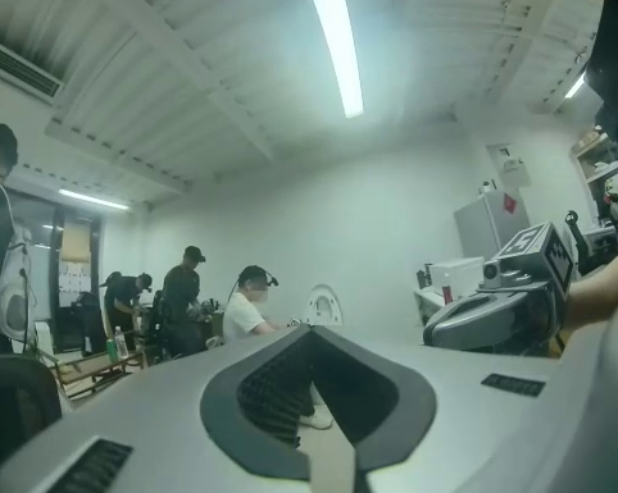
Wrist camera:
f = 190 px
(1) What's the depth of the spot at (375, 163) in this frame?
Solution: 88.1 in
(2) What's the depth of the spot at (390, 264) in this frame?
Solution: 82.6 in
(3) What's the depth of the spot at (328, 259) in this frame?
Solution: 91.0 in
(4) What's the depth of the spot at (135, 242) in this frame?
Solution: 127.1 in
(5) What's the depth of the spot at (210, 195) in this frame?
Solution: 116.9 in
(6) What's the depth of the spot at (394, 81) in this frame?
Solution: 61.3 in
